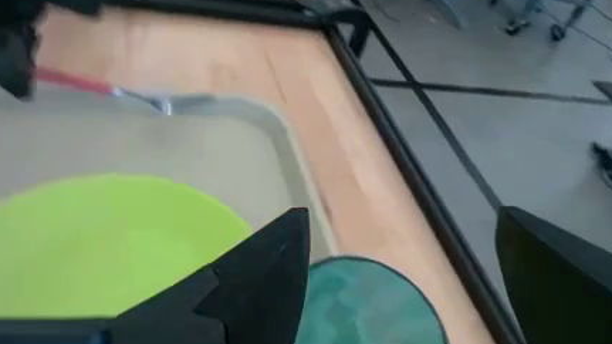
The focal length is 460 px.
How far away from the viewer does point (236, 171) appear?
488 millimetres

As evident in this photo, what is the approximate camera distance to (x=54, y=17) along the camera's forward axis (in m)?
0.592

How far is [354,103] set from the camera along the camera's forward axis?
0.633 metres

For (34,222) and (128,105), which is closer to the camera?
(34,222)

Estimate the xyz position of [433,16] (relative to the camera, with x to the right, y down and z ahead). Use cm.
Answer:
(92.5, -112.4, 317.0)

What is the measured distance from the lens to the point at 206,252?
1.328 feet

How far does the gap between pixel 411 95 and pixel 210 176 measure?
2001 mm

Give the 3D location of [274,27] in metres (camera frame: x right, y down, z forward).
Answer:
(-0.048, -0.229, 0.723)

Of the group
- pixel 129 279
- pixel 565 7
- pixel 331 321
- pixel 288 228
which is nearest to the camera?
pixel 288 228

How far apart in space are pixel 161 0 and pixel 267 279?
2.189ft

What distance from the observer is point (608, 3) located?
4755mm

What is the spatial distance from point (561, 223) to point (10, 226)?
2050 mm

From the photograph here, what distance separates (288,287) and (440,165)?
6.506ft

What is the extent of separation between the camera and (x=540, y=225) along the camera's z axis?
0.286ft

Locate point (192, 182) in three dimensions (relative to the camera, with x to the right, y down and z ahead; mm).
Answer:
(-109, 10, 463)

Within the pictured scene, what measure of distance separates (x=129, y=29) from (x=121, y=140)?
213 millimetres

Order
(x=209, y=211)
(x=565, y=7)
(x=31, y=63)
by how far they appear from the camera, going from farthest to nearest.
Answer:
(x=565, y=7) > (x=209, y=211) > (x=31, y=63)

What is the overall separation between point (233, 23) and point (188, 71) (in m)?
0.153

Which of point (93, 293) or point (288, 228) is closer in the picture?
point (288, 228)

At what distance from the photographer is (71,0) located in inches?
14.04

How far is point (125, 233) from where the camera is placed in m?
0.393

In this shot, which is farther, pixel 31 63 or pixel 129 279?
pixel 129 279

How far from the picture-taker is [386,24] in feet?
9.331
